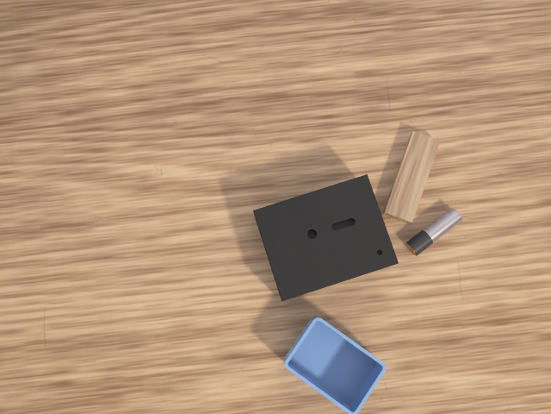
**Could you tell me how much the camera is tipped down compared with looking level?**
81 deg

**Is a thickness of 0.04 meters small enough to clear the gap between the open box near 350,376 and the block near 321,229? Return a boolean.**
false

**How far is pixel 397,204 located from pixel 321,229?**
0.08 meters

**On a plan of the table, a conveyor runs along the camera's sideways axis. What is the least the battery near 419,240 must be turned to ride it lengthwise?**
37 deg

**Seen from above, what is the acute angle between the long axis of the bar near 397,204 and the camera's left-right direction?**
69 deg

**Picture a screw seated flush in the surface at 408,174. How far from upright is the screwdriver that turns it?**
0 deg

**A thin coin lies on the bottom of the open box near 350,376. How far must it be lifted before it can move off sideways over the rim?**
0.03 meters

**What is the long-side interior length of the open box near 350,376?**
0.06 meters

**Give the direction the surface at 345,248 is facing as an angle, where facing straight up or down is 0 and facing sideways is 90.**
0 deg

